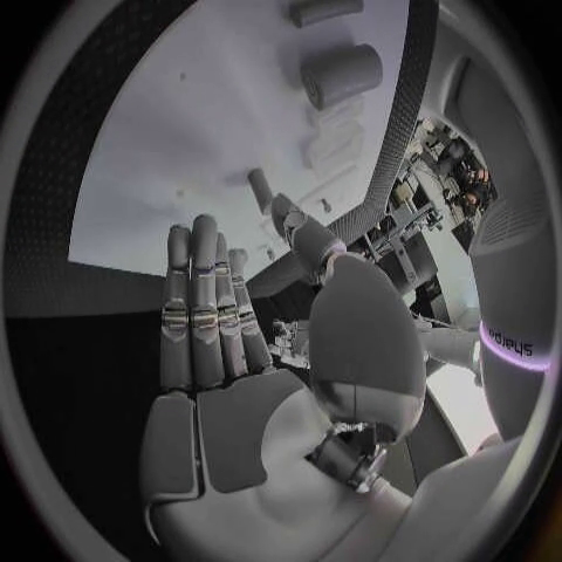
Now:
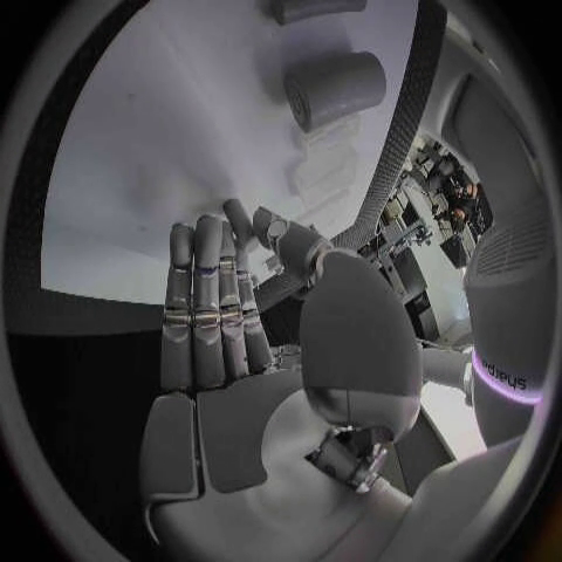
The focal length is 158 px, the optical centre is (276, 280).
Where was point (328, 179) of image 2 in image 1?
[338, 155]
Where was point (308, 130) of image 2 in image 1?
[321, 109]
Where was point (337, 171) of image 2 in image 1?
[346, 147]
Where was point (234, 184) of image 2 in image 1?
[257, 156]
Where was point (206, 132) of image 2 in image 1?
[237, 111]
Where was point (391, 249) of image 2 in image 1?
[402, 233]
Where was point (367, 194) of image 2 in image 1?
[374, 171]
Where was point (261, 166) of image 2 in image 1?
[280, 141]
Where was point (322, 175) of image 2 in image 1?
[333, 150]
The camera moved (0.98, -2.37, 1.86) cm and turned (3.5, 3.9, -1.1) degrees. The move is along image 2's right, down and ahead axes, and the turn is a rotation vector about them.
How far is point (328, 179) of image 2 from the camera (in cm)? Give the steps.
In image 1: (338, 155)
Lens distortion: too large to triangulate
Depth by eye ≈ 17.0 cm
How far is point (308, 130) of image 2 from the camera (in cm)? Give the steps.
In image 1: (321, 109)
Lens distortion: too large to triangulate
Depth by eye ≈ 7.8 cm
